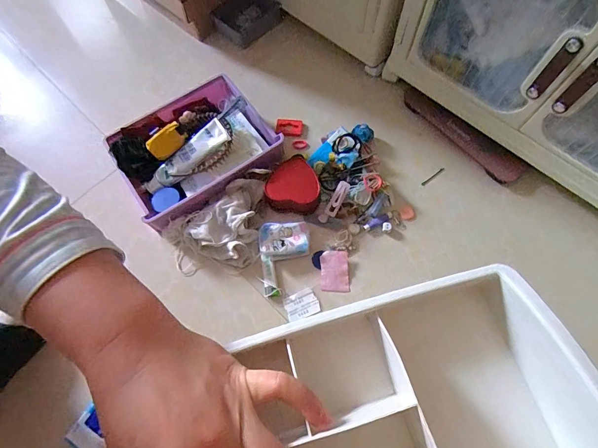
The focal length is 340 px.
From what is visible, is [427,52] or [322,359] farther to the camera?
[427,52]

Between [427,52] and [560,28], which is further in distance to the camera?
[427,52]

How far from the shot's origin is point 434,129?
0.640 m

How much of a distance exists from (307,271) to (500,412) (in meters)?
0.334

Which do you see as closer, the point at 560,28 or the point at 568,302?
the point at 560,28

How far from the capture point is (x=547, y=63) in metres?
0.443

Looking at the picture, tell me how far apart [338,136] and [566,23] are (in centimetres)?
33.1

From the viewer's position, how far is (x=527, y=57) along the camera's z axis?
462 mm

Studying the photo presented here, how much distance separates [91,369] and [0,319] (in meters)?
0.424

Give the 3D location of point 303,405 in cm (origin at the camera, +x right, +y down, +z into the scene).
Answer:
(0.3, 11.7, 21.8)

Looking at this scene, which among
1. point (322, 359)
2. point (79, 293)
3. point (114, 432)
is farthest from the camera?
point (322, 359)

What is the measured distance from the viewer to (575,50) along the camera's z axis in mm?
411

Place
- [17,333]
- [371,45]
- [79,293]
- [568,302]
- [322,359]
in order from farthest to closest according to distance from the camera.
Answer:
1. [371,45]
2. [568,302]
3. [17,333]
4. [322,359]
5. [79,293]

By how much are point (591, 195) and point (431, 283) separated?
1.501 feet

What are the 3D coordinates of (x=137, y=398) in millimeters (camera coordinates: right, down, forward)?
(-94, 102, 197)

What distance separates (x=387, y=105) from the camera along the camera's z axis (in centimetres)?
66.2

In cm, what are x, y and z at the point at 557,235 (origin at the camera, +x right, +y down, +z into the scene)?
(43.8, 1.9, 57.2)

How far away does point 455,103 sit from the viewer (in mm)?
598

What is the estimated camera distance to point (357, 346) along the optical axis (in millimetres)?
284

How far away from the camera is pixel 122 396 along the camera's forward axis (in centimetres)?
19.7

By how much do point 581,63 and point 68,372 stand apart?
31.90 inches

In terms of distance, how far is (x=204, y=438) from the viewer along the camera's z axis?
18.9 centimetres

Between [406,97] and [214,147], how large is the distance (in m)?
0.380
